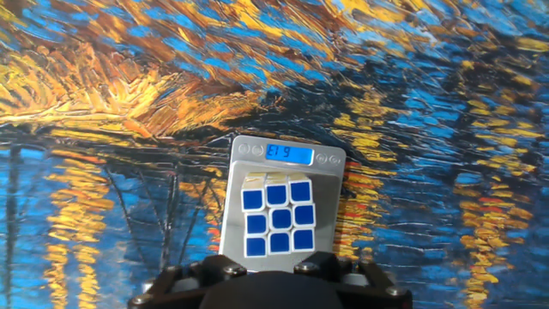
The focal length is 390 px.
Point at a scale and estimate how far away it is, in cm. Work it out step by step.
Location: (285, 172)
Edges: (225, 200), (336, 214)
Apparent span = √((336 − 225)² + (214 − 200)²) = 112 px
Physical span ≈ 10.4 cm
Depth = focal length × physical span ÷ apparent span = 390 × 10.4 ÷ 112 = 36.2 cm
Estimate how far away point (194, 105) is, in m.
0.36
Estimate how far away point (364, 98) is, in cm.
36.3
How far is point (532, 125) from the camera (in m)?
0.37
